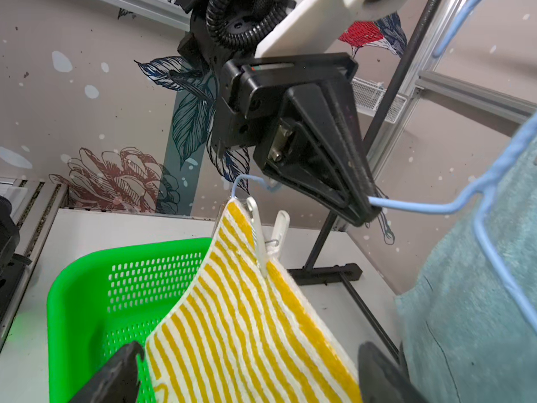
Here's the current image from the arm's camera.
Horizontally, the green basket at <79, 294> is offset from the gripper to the left.
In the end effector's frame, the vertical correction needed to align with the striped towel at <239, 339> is 13.1 centimeters down.
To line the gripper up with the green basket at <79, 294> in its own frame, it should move 20.4 centimeters left and 16.8 centimeters down.
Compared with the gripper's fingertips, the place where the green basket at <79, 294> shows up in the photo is higher.
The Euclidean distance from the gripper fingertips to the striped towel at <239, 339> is 17.1 centimeters.
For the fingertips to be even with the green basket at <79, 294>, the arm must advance 19.4 centimeters.
